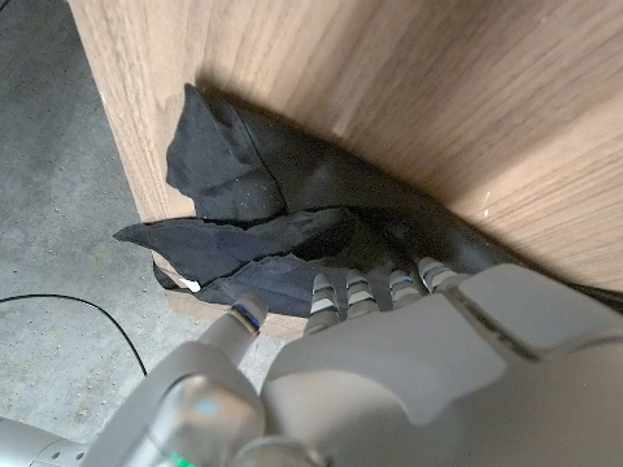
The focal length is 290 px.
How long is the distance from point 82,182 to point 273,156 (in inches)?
37.37

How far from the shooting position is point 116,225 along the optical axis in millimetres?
839

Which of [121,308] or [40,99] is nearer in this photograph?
[121,308]

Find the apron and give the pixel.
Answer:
(262, 221)

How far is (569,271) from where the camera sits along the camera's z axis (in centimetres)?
21.0

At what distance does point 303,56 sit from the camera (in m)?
0.115

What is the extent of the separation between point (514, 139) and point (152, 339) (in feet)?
2.932

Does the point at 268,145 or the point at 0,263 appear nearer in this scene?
the point at 268,145

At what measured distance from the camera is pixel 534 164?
13.5cm

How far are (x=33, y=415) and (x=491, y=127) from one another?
0.979 m

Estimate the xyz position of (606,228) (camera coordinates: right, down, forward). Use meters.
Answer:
(0.171, -0.002, 0.162)

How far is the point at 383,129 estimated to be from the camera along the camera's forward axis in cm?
13.6

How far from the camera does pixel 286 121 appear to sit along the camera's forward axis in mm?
137

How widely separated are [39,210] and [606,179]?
1.073m

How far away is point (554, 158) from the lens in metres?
0.130

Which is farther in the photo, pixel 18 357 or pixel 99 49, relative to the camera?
pixel 18 357

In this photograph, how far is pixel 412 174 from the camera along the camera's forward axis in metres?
0.157

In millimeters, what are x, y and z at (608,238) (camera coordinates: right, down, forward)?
(179, 3, 169)
